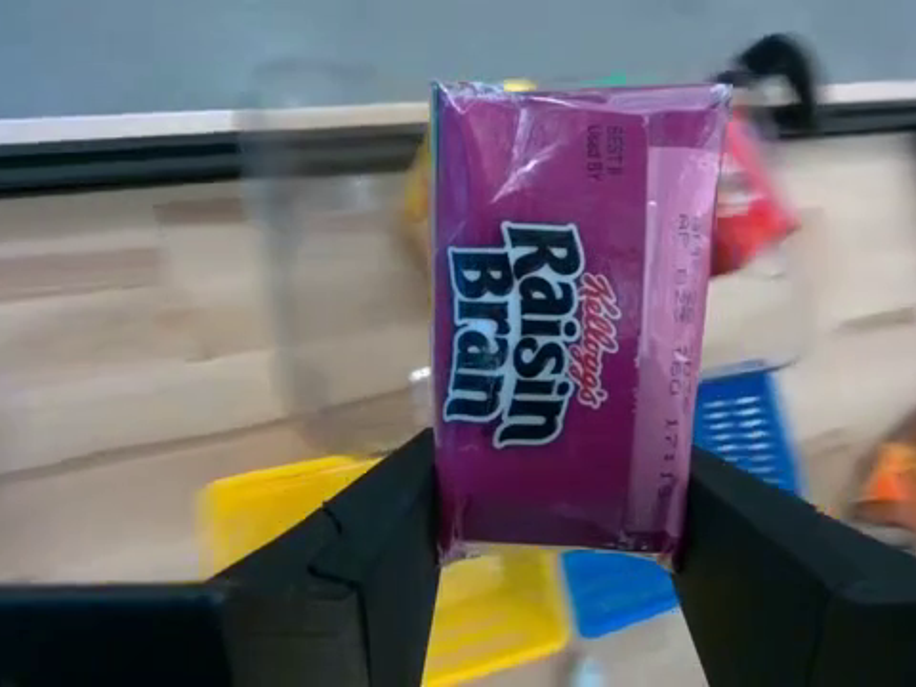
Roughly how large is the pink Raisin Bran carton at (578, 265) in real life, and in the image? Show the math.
True span ≈ 6.2 cm
Endpoints: (576, 544), (580, 90)
Apparent span = √((580 − 576)² + (544 − 90)²) = 454 px
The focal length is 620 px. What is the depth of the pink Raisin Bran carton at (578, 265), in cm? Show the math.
Depth = focal length × true span / apparent span = 620 × 6.2 / 454 = 8.5 cm
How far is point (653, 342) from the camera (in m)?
0.08
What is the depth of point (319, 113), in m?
0.35
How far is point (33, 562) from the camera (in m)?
0.29
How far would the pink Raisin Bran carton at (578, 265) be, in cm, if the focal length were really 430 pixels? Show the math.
Depth = focal length × true span / apparent span = 430 × 6.2 / 454 = 5.9 cm
